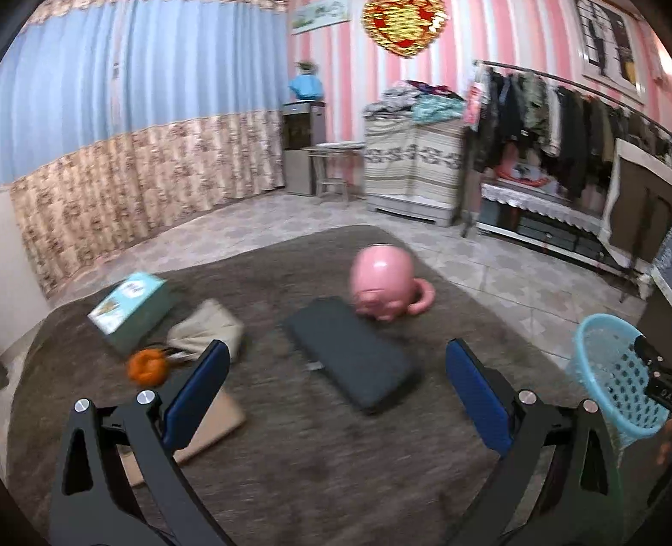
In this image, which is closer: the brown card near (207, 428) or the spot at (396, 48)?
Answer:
The brown card near (207, 428), by the look of it.
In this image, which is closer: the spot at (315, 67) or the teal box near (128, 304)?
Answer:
The teal box near (128, 304), by the look of it.
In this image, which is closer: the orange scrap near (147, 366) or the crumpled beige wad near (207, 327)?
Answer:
The orange scrap, by the look of it.
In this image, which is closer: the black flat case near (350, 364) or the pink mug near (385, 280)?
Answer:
The black flat case, by the look of it.
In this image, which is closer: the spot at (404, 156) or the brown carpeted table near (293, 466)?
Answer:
The brown carpeted table near (293, 466), by the look of it.
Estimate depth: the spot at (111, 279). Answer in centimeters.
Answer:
I'd say 134.3 centimeters.
